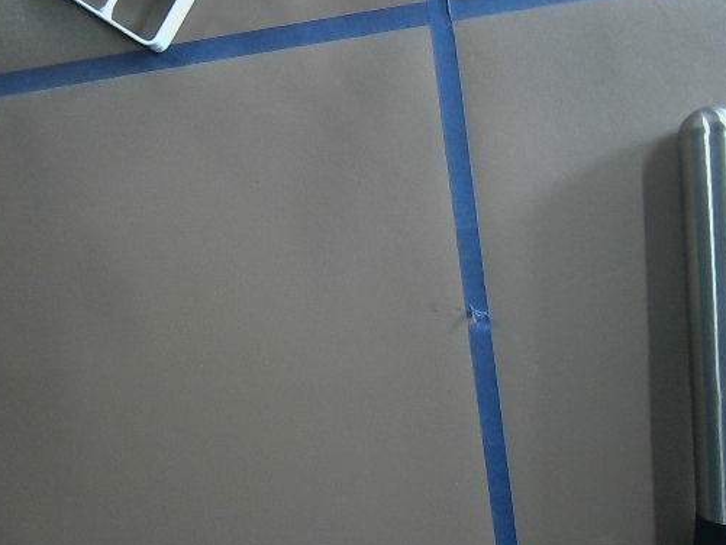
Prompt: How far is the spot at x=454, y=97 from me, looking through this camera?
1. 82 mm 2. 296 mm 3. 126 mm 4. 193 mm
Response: 2. 296 mm

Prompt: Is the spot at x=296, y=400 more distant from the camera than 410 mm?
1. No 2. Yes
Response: 1. No

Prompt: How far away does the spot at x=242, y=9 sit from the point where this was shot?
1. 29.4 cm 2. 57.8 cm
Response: 1. 29.4 cm

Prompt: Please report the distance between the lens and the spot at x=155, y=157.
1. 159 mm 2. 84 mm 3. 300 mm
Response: 3. 300 mm

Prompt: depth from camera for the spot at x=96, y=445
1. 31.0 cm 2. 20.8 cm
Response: 1. 31.0 cm

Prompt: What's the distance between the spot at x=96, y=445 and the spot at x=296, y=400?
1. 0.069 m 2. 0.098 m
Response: 2. 0.098 m

